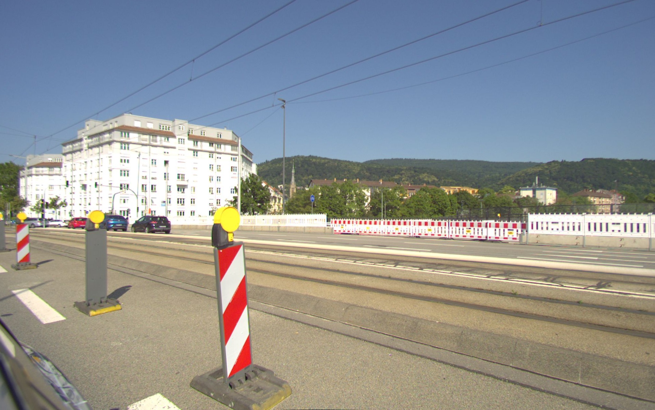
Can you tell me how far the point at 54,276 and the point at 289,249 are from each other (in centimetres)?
646

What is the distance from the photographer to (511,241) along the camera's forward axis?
1857 cm

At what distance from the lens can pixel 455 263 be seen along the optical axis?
8.47 m

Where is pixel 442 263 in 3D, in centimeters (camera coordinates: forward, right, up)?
(823, 291, -141)

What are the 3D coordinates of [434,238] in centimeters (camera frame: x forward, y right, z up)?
(2081, 687, -206)

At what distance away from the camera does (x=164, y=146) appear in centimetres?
7826

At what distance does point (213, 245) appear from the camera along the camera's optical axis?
14.2 metres

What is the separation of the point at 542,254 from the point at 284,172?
24.5 metres

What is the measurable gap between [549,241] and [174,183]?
257 feet

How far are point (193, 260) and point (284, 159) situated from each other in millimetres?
24529

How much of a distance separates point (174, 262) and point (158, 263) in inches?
14.9

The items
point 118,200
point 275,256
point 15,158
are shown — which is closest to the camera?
point 275,256

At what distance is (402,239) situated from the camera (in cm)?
2012

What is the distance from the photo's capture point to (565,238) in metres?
15.3

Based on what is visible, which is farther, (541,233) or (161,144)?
(161,144)

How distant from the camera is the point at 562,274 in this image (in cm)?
676

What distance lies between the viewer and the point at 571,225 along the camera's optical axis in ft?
50.2

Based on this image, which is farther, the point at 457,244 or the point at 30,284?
the point at 457,244

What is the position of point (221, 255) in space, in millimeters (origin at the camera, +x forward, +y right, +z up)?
(10342, -3055, -1514)

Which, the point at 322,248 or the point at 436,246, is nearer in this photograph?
the point at 322,248

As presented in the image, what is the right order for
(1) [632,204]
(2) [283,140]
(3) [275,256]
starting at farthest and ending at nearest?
(2) [283,140]
(1) [632,204]
(3) [275,256]

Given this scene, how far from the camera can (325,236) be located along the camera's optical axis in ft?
74.8

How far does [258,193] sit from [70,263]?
5992 centimetres
